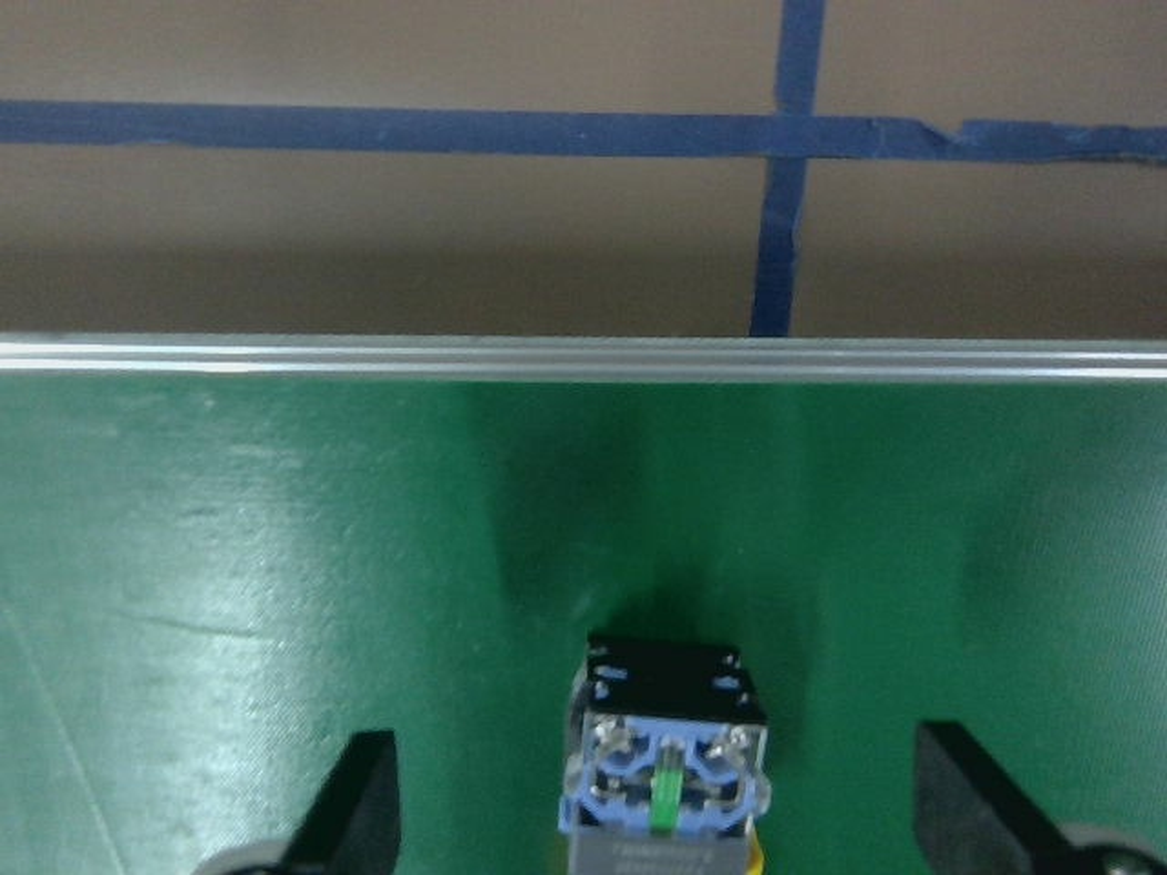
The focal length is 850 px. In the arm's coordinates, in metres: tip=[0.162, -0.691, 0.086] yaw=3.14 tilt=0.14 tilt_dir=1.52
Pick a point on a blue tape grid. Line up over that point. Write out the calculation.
Blue tape grid: pixel (788, 137)
Spot straight below the gripper: (649, 742)
Error right in the picture ≈ 0.040 m
Error up in the picture ≈ 0.114 m
Picture right, in the arm's axes = (cos(yaw), sin(yaw)) = (cos(3.14), sin(3.14)) = (-1.000, 0.002)
Picture up, in the arm's axes = (-sin(yaw), cos(yaw)) = (-0.002, -1.000)
Move = error right * picture right + error up * picture up = 0.040 * (-1.000, 0.002) + 0.114 * (-0.002, -1.000) = (-0.040, -0.114) m
Goal = tip + move = (0.162, -0.691) + (-0.040, -0.114) = (0.122, -0.805) m
Length of the move = sqrt((-0.040)^2 + (-0.114)^2) = 0.121 m
Lined up before the move (within 0.02 m)? 0.121 >= 0.02, so no
